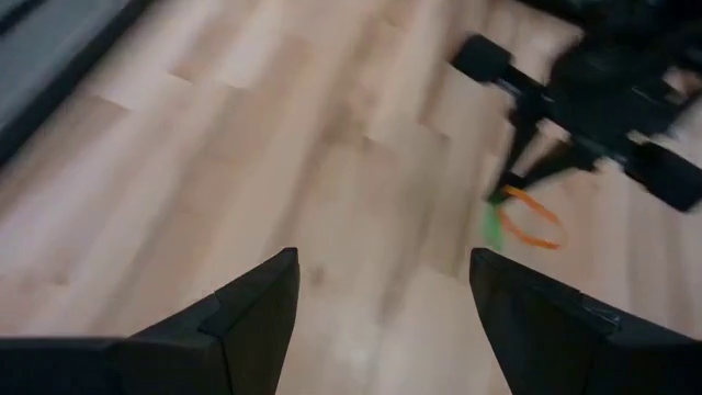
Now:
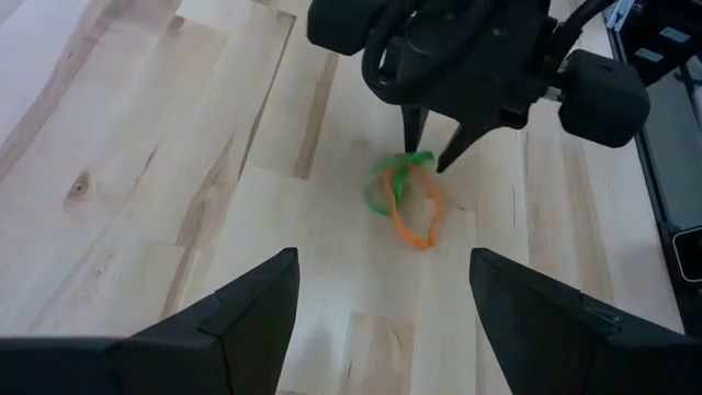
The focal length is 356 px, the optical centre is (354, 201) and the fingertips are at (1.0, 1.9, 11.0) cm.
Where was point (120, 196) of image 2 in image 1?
[341, 284]
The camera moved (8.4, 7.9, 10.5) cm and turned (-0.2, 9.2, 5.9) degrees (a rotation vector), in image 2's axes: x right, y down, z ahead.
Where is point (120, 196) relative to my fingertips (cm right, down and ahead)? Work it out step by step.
Same point in image 1: (341, 284)
Lens distortion: small
Without the rotation = (341, 284) rotated by (0.2, -9.2, -5.9) degrees = (292, 288)
Parallax in x = 292 − 120 = 172 px
Pixels from centre = 292 − 354 = -62 px
Depth = (focal length × move right − pixels from centre × move ahead) ÷ parallax = (356 × 8.4 − (-62) × 10.5) ÷ 172 = (2990.4 − (-651)) ÷ 172 = 3641.4 ÷ 172 = 21.2 cm
Right of the camera ≈ -14.1 cm
Down from the camera ≈ -0.3 cm
Offset = (right, down, depth) − fingertips = (-14.1, -0.3, 21.2) − (1.0, 1.9, 11.0) = (-15.1, -2.2, 10.2) cm
Between the fingers? no
